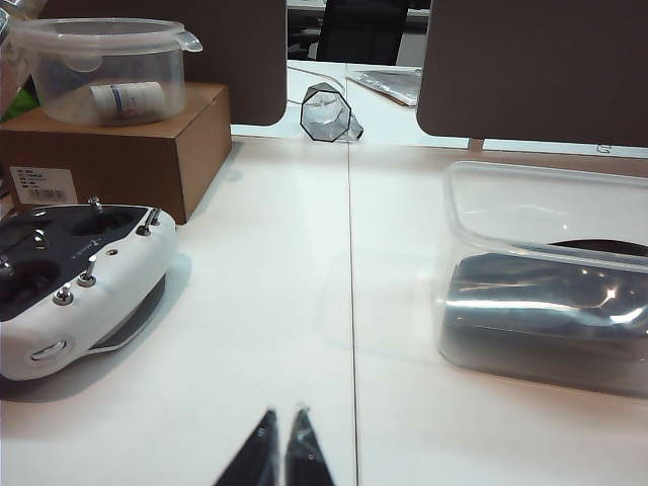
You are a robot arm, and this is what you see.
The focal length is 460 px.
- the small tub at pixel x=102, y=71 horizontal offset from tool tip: Left: 0.197 m.
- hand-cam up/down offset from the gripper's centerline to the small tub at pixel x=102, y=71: Up: 0.015 m.
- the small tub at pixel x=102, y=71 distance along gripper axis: 0.363 m.
